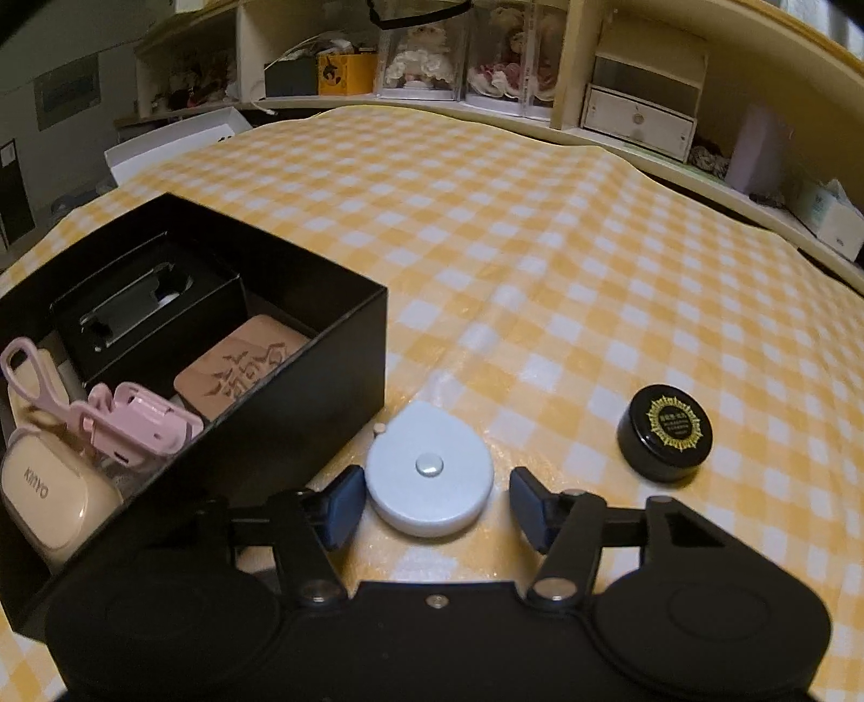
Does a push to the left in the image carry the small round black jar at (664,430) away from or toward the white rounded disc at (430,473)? Toward.
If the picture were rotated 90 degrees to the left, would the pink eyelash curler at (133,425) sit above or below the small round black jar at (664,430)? Below.
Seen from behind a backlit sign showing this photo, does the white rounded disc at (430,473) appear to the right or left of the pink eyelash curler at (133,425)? Left.
